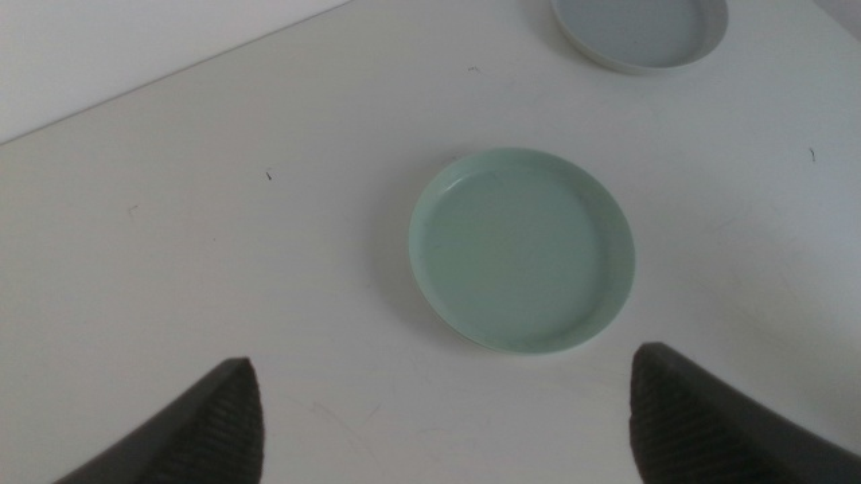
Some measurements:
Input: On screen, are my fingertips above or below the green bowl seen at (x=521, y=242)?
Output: Below.
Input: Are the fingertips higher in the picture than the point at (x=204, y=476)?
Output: Yes.
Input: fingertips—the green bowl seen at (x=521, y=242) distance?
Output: 41.9 centimeters.
